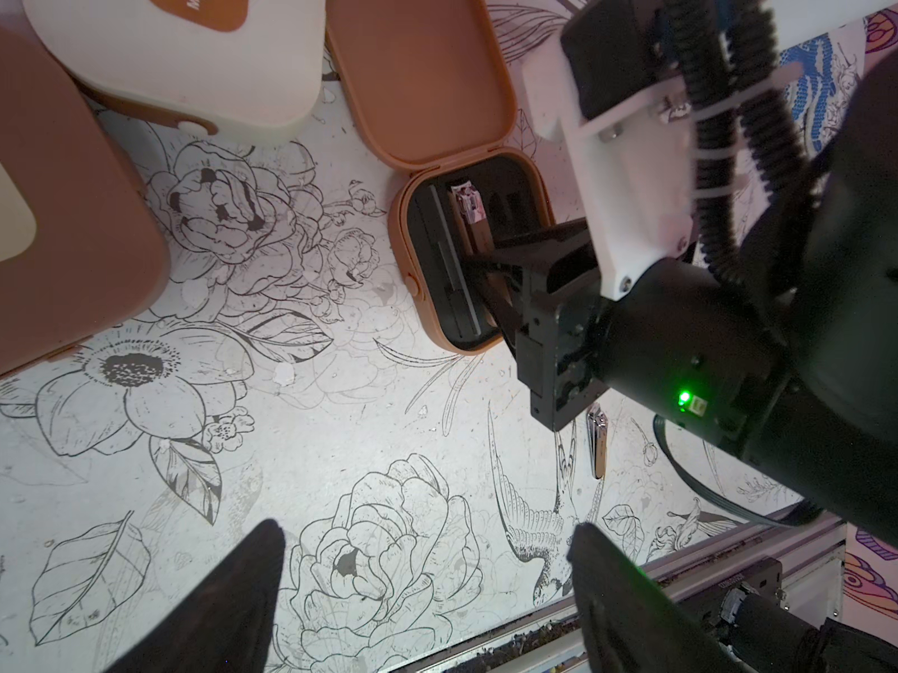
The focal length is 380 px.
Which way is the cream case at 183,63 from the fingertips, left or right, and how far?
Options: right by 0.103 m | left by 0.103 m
left by 0.103 m
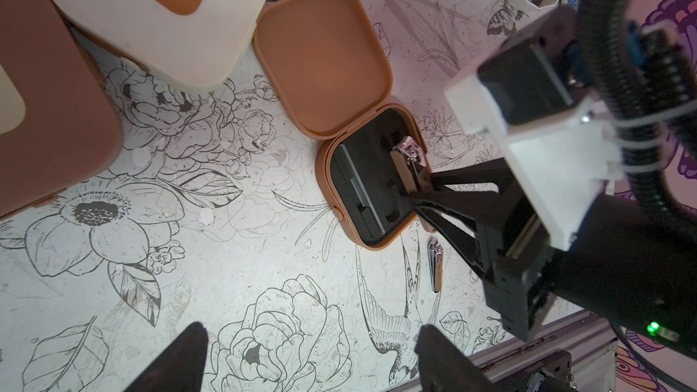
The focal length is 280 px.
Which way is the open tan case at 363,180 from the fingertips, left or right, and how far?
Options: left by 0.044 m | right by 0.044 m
right by 0.044 m
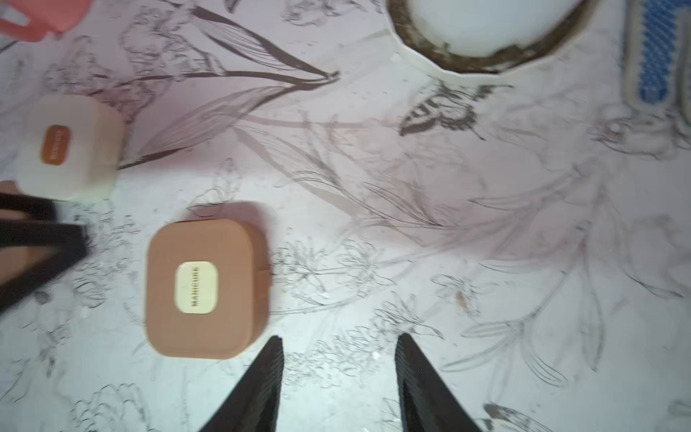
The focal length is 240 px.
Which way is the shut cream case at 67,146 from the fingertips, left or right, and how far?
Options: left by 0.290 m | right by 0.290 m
left by 0.290 m
